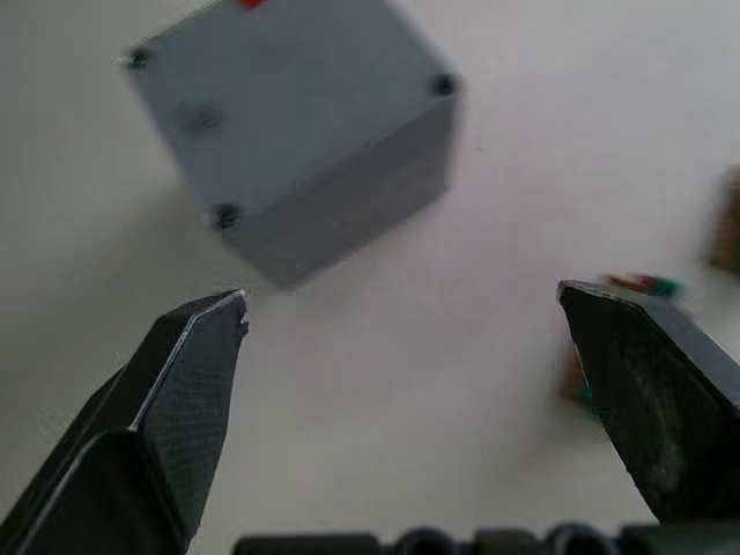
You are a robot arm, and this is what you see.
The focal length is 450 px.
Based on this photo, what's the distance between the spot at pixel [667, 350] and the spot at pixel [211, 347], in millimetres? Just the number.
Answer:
74
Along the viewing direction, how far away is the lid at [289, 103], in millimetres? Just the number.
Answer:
123
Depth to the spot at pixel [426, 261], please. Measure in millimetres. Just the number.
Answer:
166
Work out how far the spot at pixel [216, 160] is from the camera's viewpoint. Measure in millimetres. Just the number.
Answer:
120
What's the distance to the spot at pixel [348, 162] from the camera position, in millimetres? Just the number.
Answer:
118
